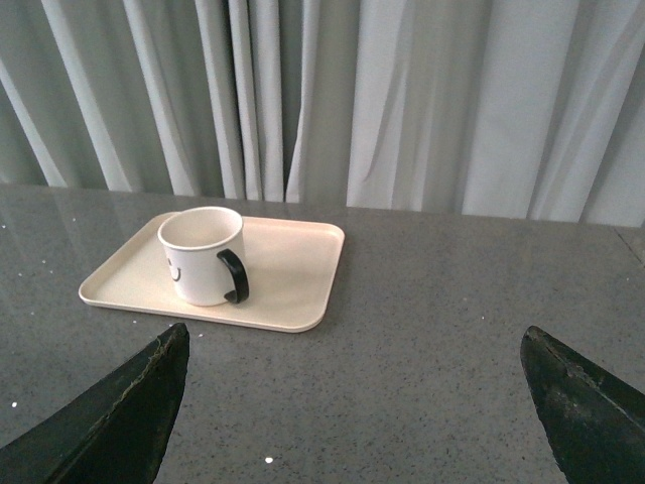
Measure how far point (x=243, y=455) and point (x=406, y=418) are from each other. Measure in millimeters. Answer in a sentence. The Euclidean distance from point (x=243, y=455) to point (x=406, y=418) measures 140 mm.
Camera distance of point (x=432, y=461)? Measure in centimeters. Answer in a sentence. From the lens, point (x=432, y=461) is about 31.4 cm away.
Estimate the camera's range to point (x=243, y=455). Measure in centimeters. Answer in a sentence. In camera coordinates, point (x=243, y=455) has a depth of 32.1 cm.
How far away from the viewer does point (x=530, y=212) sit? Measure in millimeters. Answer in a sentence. From the lens, point (x=530, y=212) is about 633 mm away.
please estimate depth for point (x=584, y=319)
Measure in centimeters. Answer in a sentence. Seen from the camera, point (x=584, y=319) lies at a depth of 44.8 cm.
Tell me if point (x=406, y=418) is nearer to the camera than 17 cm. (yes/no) no
